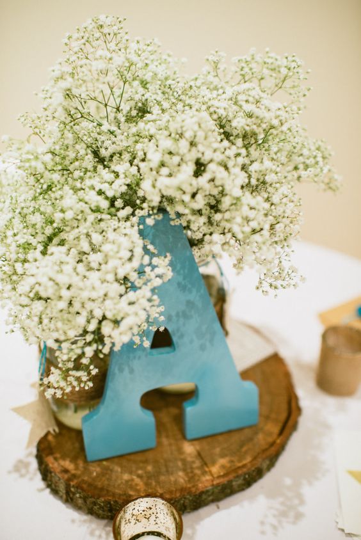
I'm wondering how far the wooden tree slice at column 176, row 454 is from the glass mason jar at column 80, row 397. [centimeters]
about 13.0cm

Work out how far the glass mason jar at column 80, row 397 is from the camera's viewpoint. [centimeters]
about 64.8cm

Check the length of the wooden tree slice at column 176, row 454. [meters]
about 0.287m

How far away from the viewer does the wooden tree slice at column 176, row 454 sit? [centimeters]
about 67.0cm

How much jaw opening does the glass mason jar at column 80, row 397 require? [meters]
about 0.086m

